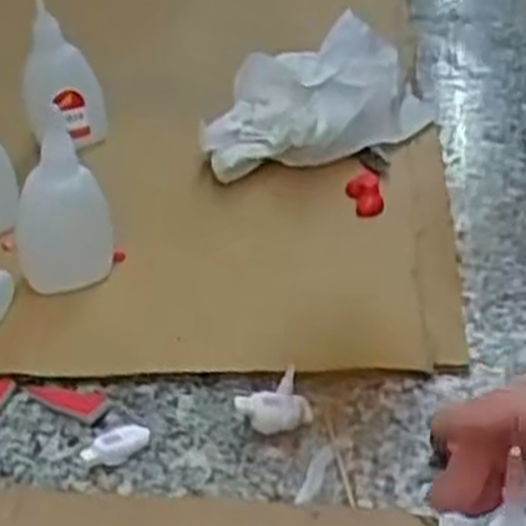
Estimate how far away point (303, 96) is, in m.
0.56
